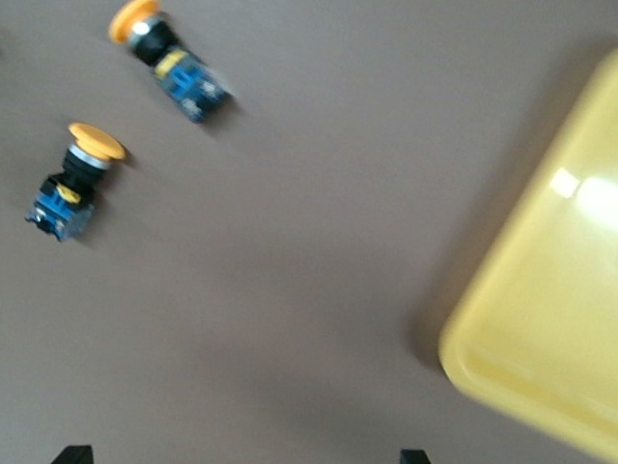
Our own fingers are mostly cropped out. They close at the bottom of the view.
Prompt: Which one's closer to the fingers, the yellow button @ [92, 140] or the yellow tray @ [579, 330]?
(A) the yellow tray
(B) the yellow button
Response: B

